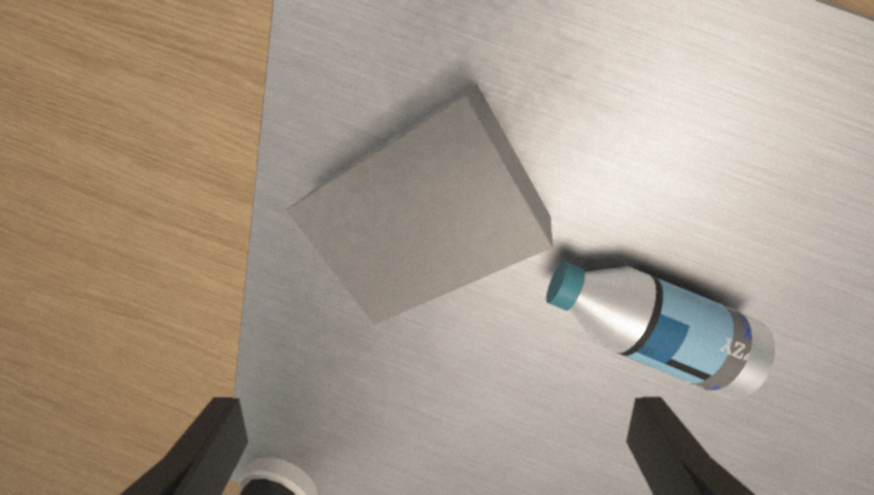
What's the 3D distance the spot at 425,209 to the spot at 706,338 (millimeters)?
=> 186
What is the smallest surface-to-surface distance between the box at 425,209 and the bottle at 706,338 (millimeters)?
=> 24
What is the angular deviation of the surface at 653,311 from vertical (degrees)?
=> 50
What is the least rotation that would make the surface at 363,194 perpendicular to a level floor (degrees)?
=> 90
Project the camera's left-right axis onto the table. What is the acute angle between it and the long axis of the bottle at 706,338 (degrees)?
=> 19
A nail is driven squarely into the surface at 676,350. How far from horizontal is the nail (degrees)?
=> 83
